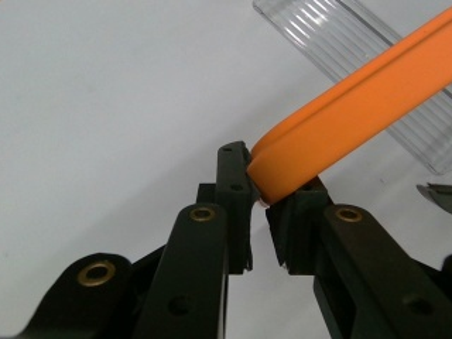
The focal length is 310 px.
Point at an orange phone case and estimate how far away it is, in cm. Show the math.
Position in the image: (379, 92)
Endpoints: (360, 68), (396, 120)
Size in pixels = √((396 − 360)² + (120 − 68)²) = 63 px
True size ≈ 1.8 cm
Depth = focal length × true size ÷ size in pixels = 310 × 1.8 ÷ 63 = 8.9 cm
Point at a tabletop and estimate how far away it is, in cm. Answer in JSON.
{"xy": [81, 127], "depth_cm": 27.0}
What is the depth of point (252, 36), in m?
0.309
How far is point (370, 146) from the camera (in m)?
0.279
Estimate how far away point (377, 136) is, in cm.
28.3
